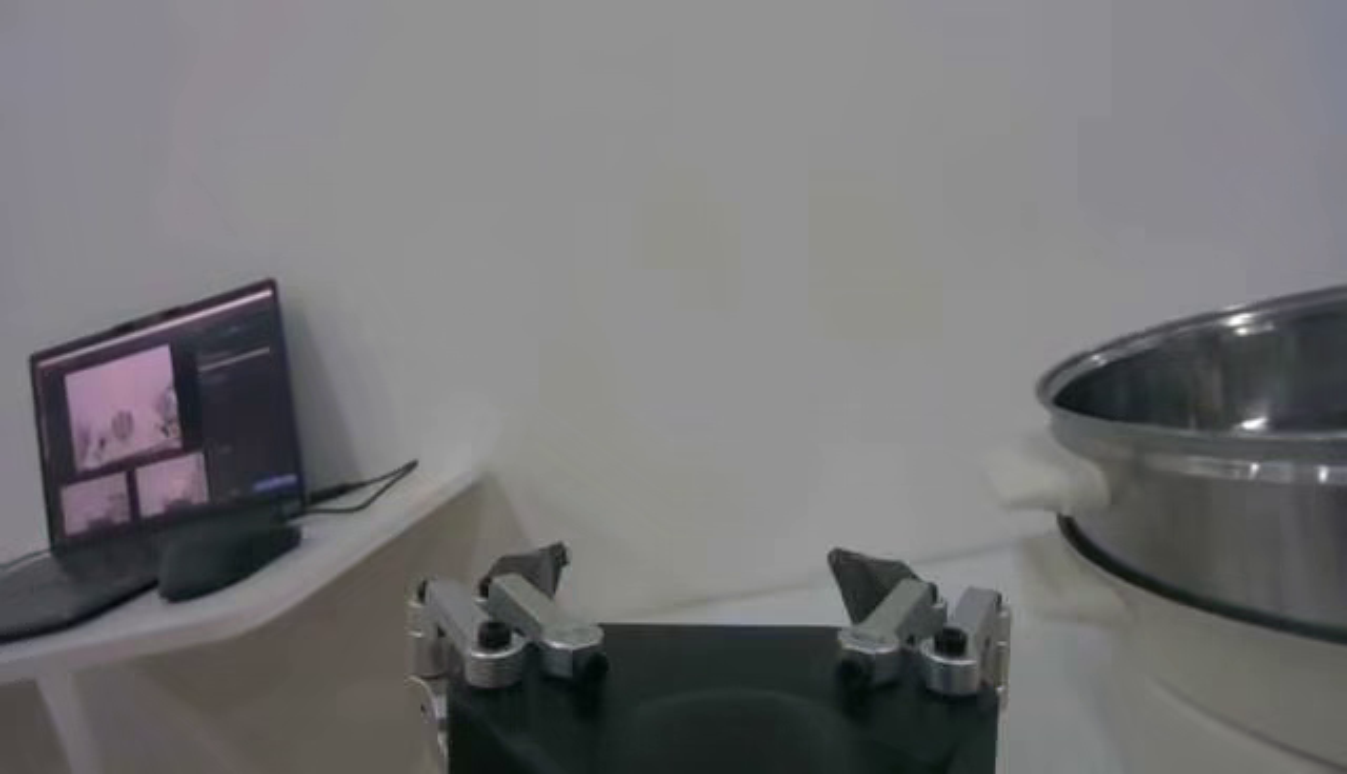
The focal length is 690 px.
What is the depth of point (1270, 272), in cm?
59.7
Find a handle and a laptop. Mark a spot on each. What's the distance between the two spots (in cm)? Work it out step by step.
Handle: at (1040, 476), depth ≈ 32.8 cm
Laptop: at (161, 396), depth ≈ 78.0 cm
Offset across the image ≈ 76.1 cm
Depth offset = 78.0 - 32.8 = 45.2 cm
Straight-line distance = √(offset across the image² + depth offset²) = √(76.1² + 45.2²) = 88.5 cm
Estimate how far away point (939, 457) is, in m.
0.682
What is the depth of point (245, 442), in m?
0.753
